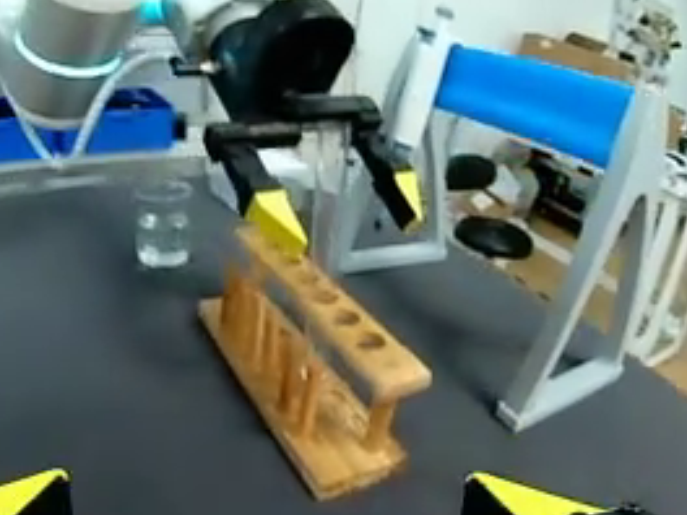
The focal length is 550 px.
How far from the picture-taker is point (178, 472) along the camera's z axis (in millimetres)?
323

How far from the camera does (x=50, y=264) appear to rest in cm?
55.1

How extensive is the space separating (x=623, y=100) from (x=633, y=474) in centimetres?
28.3

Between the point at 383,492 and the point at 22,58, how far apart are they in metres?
0.442

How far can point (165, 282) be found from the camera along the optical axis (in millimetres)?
552

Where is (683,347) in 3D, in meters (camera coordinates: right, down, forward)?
(1.602, 0.386, 2.189)

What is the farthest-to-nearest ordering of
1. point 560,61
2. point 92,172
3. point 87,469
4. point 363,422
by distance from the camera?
point 560,61
point 92,172
point 363,422
point 87,469

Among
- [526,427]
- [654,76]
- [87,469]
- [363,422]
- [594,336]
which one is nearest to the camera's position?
[87,469]

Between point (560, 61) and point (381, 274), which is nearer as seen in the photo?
point (381, 274)

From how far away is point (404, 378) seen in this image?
12.26 inches

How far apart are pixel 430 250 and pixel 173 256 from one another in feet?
1.029

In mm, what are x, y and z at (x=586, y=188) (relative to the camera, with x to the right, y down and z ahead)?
(1539, -442, 3209)

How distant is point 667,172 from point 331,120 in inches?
69.77

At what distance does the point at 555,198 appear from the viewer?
340.8cm

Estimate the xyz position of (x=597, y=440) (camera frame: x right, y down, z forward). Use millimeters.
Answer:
(214, 146, 402)

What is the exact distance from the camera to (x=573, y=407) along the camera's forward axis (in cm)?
44.1

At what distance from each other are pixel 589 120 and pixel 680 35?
561.2cm

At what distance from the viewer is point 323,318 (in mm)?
360

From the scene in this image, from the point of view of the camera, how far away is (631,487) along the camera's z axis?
1.158 feet

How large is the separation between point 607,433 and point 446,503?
180 millimetres

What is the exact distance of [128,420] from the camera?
0.357m

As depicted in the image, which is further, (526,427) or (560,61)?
(560,61)

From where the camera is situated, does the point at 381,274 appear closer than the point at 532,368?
No
